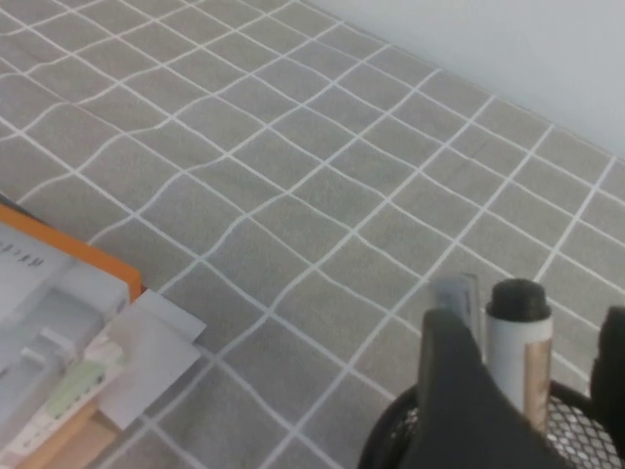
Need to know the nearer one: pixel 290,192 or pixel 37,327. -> pixel 37,327
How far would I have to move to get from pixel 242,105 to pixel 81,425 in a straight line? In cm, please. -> approx. 23.3 centimeters
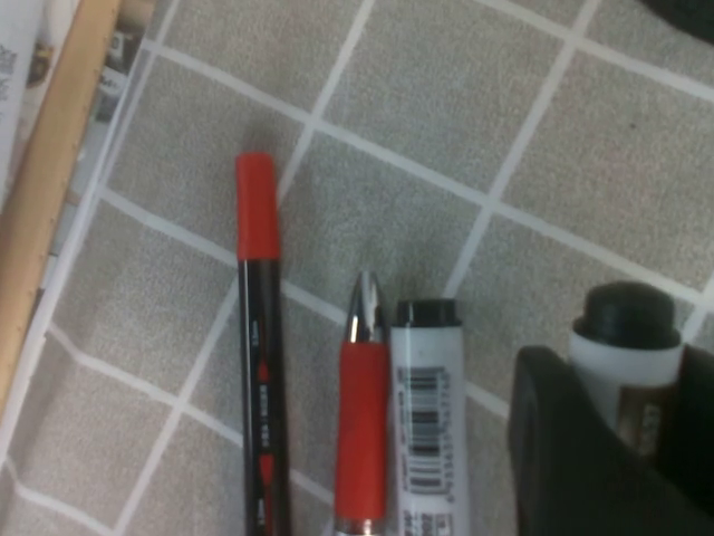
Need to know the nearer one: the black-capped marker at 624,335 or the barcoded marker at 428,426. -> the black-capped marker
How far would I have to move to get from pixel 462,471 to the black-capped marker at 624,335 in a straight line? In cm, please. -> approx. 5.4 centimeters
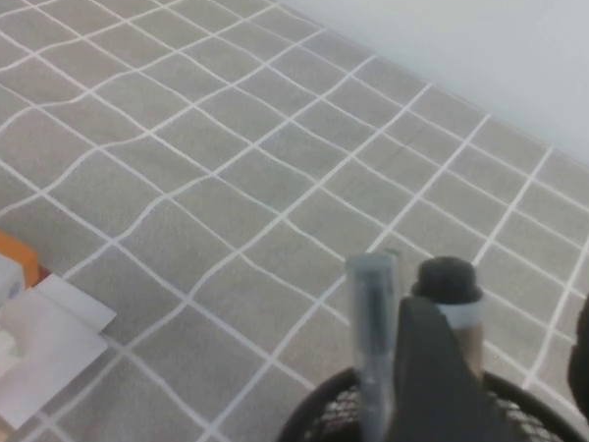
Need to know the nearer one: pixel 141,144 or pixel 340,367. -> pixel 340,367
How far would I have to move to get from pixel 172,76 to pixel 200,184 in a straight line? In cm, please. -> approx. 10.0 centimeters
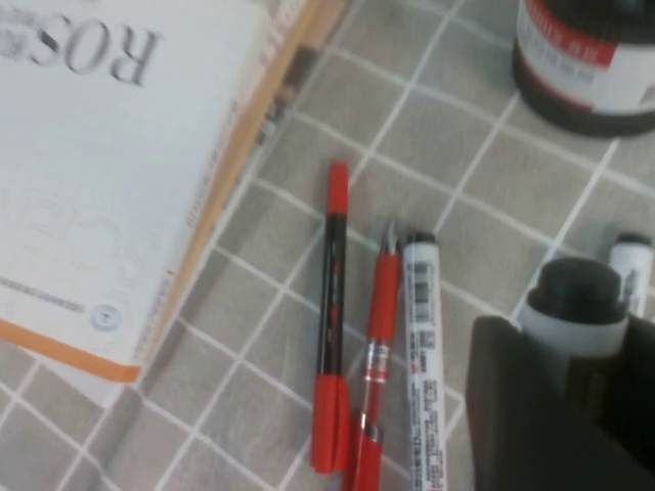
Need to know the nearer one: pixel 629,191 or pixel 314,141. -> pixel 629,191
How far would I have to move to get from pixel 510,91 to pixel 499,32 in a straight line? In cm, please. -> approx. 3.2 centimeters
